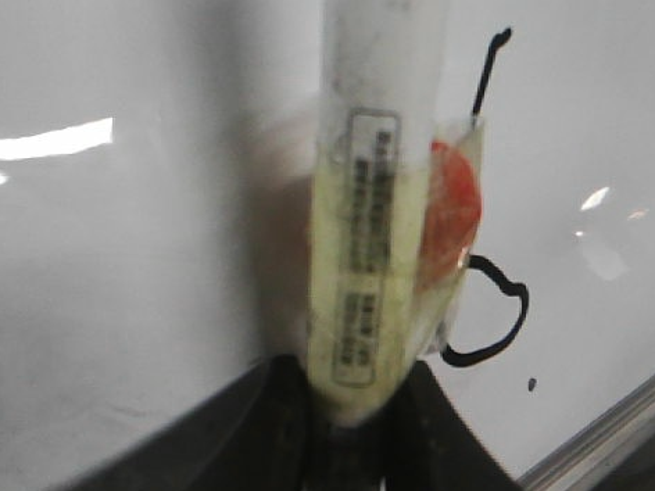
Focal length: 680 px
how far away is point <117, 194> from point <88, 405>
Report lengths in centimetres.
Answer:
2.7 centimetres.
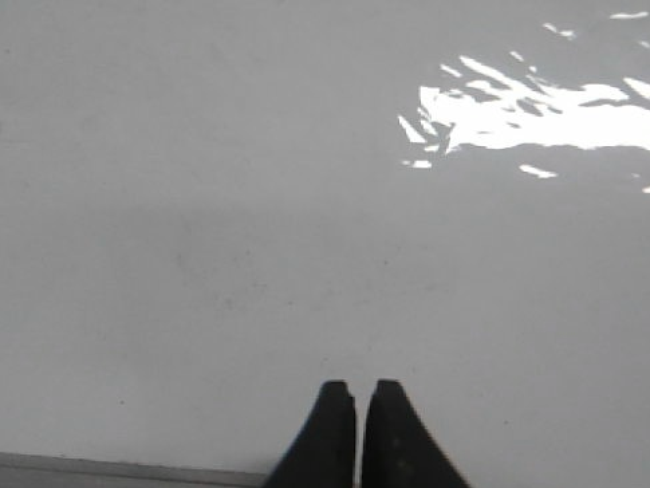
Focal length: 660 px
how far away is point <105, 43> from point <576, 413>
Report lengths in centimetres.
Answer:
14.4 centimetres.
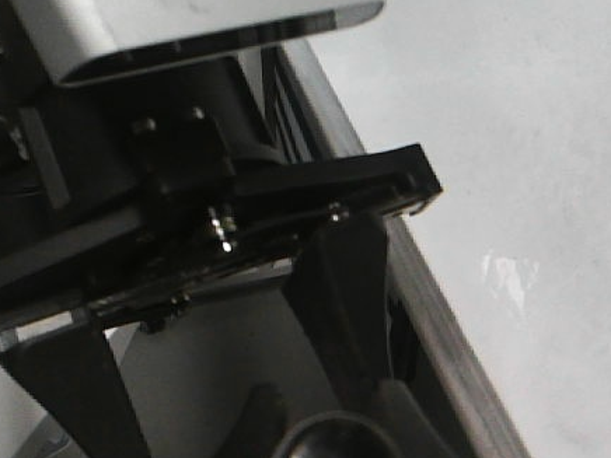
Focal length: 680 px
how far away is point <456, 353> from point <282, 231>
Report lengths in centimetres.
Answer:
14.7 centimetres.
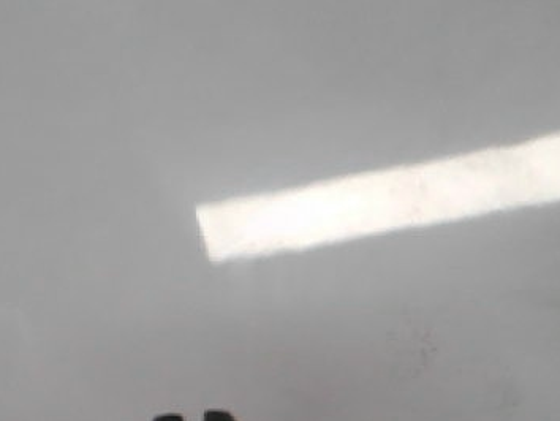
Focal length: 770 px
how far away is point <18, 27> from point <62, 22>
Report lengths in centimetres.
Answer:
2.0 centimetres.
